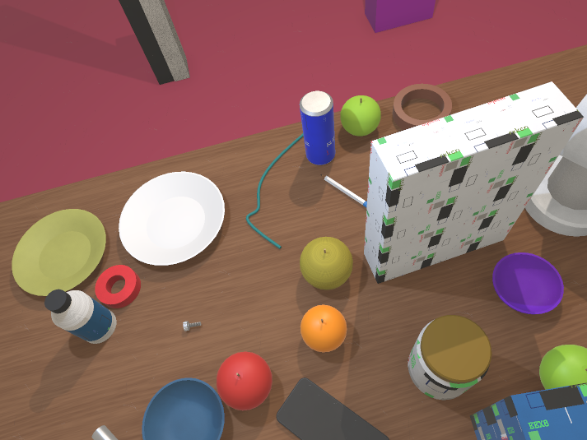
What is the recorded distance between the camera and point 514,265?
2.199 feet

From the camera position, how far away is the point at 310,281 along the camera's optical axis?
65.5 centimetres

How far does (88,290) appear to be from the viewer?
2.414 feet

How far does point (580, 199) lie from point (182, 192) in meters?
0.632

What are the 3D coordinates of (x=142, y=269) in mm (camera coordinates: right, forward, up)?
(-251, 745, -82)

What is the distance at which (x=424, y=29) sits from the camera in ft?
6.989

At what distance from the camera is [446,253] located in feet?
2.203

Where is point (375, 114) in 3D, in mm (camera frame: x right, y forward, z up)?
(143, 787, 183)

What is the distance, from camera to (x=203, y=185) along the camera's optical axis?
2.604ft

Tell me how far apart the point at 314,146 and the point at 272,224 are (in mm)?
149

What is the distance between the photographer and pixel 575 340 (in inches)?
24.29

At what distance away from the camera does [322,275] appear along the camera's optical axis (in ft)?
2.095

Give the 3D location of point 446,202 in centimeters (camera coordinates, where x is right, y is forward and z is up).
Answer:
(17.9, 52.8, 2.0)

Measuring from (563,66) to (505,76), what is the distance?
109mm

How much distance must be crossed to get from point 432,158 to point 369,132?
1.178 ft

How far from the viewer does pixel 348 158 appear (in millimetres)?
812

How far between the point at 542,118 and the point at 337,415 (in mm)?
434

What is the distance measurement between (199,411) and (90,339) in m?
0.200
